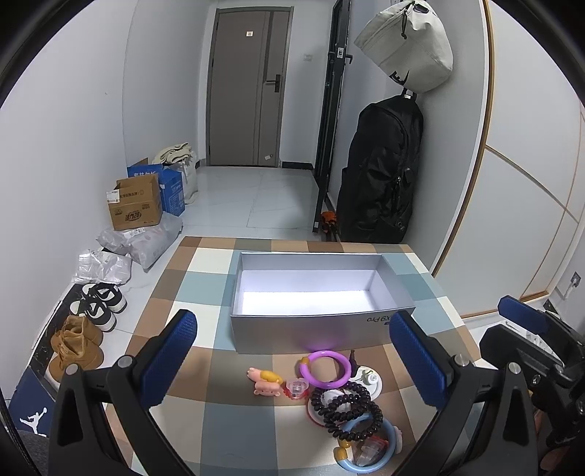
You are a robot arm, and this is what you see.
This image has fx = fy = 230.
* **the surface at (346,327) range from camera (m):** 0.2
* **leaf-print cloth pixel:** Leaf-print cloth not found.
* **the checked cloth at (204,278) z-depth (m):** 0.3
